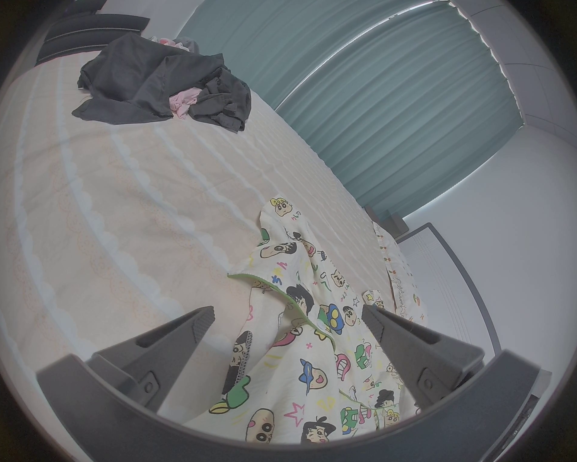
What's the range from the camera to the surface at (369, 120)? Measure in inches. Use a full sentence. From the viewpoint of this photo, the surface at (369, 120) is 42.0 inches away.
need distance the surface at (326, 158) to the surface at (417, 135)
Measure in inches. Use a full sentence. The direct distance between the surface at (326, 158) and the surface at (417, 135) works out to 34.8 inches.
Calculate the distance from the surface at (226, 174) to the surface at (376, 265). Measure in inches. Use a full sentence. A straight line from the surface at (226, 174) to the surface at (376, 265) would be 27.4 inches long.
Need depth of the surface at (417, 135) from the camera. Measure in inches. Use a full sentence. Looking through the camera, the surface at (417, 135) is about 39.6 inches away.
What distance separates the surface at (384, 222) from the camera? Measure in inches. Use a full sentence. The photo places the surface at (384, 222) at a depth of 59.4 inches.
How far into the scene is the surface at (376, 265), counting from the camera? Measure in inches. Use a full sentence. Looking through the camera, the surface at (376, 265) is about 25.6 inches away.
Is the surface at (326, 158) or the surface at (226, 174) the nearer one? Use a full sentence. Of the surface at (326, 158) and the surface at (226, 174), the one in front from the camera's view is the surface at (226, 174).
